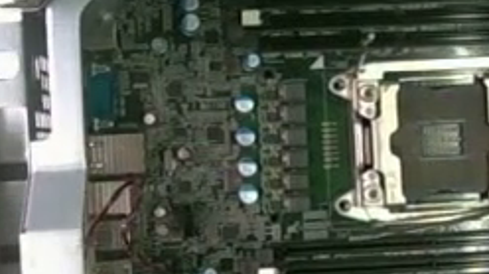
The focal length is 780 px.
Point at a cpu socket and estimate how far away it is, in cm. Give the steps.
Pixel: (442, 127)
Edge pixels: (435, 59), (444, 220)
Size in pixels = sqrt((444 - 435)^2 + (220 - 59)^2) = 161 px
Real size: about 7.5 cm
Distance from the camera = focal length * real size / size in pixels = 780 * 7.5 / 161 = 36.3 cm
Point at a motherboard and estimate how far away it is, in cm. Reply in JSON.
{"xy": [413, 186], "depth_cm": 36.1}
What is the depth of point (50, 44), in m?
0.223
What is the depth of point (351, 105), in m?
0.357
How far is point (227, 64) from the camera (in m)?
0.358
